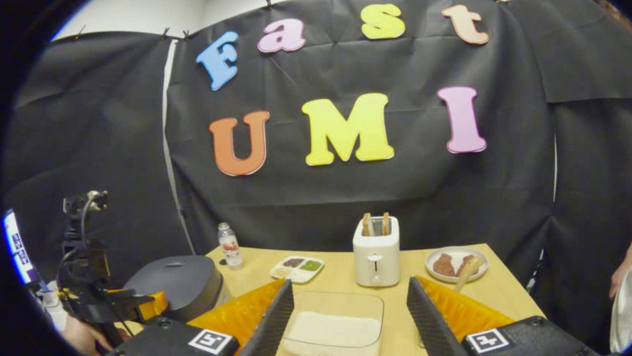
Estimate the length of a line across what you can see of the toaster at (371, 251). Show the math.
Physical size ≈ 11.7 cm
Opposite edges: (354, 252), (399, 251)
Size in the image = √((399 − 354)² + (252 − 251)²) = 45 px
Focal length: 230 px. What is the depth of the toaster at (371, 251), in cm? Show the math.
Depth = focal length × physical size ÷ size in the image = 230 × 11.7 ÷ 45 = 59.8 cm
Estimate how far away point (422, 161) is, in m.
0.867
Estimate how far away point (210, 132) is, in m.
0.897
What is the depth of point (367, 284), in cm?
60.8
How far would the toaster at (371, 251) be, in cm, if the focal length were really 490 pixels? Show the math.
Depth = focal length × physical size ÷ size in the image = 490 × 11.7 ÷ 45 = 127.4 cm
